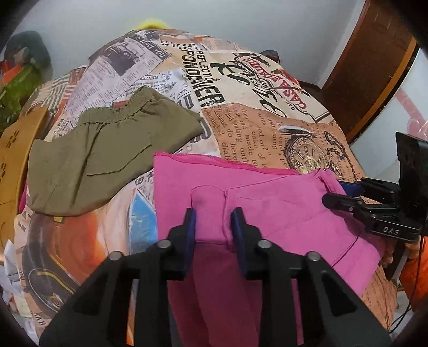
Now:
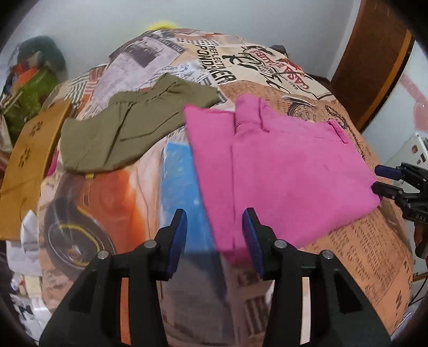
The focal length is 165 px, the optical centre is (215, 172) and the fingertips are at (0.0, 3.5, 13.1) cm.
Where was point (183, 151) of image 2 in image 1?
[150, 221]
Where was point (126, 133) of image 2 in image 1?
[93, 168]
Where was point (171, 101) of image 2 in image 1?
[146, 124]
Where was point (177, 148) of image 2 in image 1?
[144, 212]
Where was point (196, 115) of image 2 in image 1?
[165, 166]
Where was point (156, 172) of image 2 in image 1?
[123, 237]
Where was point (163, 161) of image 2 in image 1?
[129, 228]
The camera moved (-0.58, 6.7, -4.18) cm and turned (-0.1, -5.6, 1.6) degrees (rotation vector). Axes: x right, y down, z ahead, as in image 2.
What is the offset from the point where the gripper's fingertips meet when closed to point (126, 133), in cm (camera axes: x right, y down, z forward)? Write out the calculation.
In image 1: (93, 168)
Lens distortion: too large to triangulate
Depth by eye ≈ 26.2 cm
Right of the camera ≈ -16.1 cm
Down from the camera ≈ -6.9 cm
Offset = (right, down, depth) - fingertips = (-16.1, -6.9, 26.2) - (0.0, 3.5, 13.1) = (-16.1, -10.4, 13.1) cm
Would closing now pinch that exact spot? no
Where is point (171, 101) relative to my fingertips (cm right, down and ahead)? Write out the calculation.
In image 1: (146, 124)
Lens distortion: too large to triangulate
Depth by eye ≈ 30.3 cm
Right of the camera ≈ -8.7 cm
Down from the camera ≈ -14.3 cm
Offset = (right, down, depth) - fingertips = (-8.7, -14.3, 30.3) - (0.0, 3.5, 13.1) = (-8.7, -17.8, 17.2) cm
Would closing now pinch that exact spot? no
